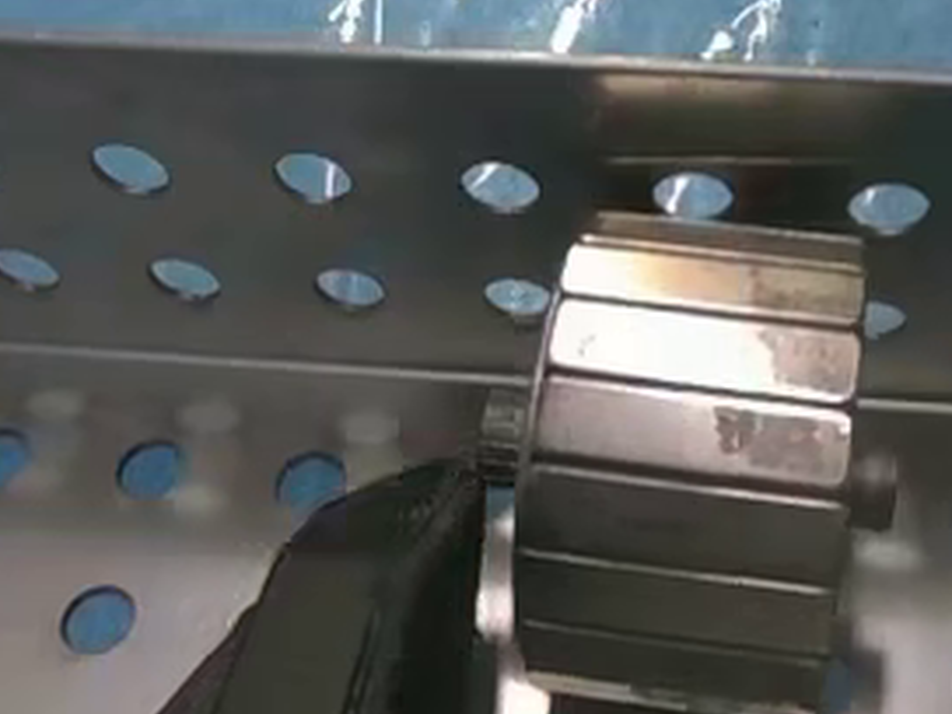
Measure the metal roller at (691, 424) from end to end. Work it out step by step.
Physical size ≈ 3.4 cm
Endpoints: (664, 705), (712, 224)
Size in pixels = sqrt((712 - 664)^2 + (705 - 224)^2) = 483 px
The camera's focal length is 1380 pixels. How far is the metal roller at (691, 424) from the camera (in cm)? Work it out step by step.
Depth = focal length * physical size / size in pixels = 1380 * 3.4 / 483 = 9.7 cm
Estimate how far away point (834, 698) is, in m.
0.107
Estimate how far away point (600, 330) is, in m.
0.097
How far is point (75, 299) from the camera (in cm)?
12.3
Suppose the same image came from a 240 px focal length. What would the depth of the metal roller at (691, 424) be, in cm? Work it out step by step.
Depth = focal length * physical size / size in pixels = 240 * 3.4 / 483 = 1.7 cm
